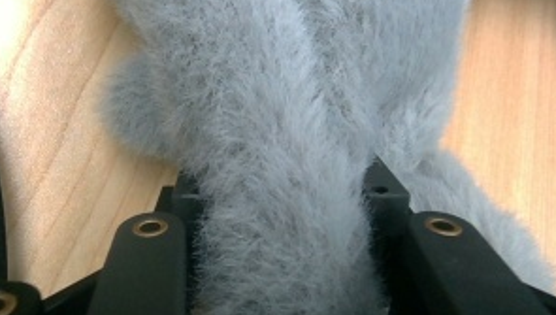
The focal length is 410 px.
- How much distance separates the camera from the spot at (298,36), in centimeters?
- around 9.0 centimeters
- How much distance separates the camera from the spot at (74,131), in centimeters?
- around 10.9 centimeters
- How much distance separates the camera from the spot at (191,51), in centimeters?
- around 8.7 centimeters
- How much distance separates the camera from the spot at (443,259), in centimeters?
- around 6.9 centimeters
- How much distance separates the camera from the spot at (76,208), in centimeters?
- around 10.3 centimeters
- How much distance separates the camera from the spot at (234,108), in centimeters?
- around 8.6 centimeters
